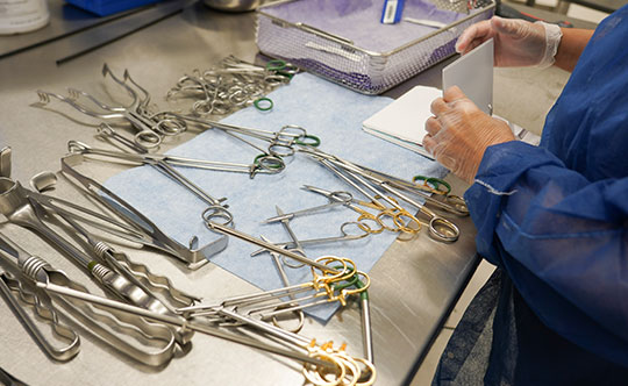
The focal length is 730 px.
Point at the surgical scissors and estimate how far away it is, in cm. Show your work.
Location: (409, 186)
Opposite edges: (301, 148), (468, 208)
Span in the image = sqrt((468 - 301)^2 + (208 - 148)^2) = 177 px
Real span ≈ 20.0 cm
Depth = focal length * real span / span in the image = 730 * 20.0 / 177 = 82.5 cm
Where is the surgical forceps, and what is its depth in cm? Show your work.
Location: (184, 162)
Opposite edges: (70, 150), (282, 169)
Span in the image = sqrt((282 - 70)^2 + (169 - 150)^2) = 213 px
Real span ≈ 24.6 cm
Depth = focal length * real span / span in the image = 730 * 24.6 / 213 = 84.3 cm
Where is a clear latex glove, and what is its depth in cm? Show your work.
Location: (514, 41)
Opposite edges: (461, 36), (557, 45)
Span in the image = sqrt((557 - 461)^2 + (45 - 36)^2) = 96 px
Real span ≈ 12.3 cm
Depth = focal length * real span / span in the image = 730 * 12.3 / 96 = 93.5 cm
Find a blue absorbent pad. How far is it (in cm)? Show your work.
Location: (282, 187)
Opposite edges: (149, 217), (423, 122)
Span in the image = sqrt((423 - 149)^2 + (217 - 122)^2) = 290 px
Real span ≈ 32.7 cm
Depth = focal length * real span / span in the image = 730 * 32.7 / 290 = 82.3 cm
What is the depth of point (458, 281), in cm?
73.8
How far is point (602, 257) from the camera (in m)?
0.611
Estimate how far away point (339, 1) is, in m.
1.160
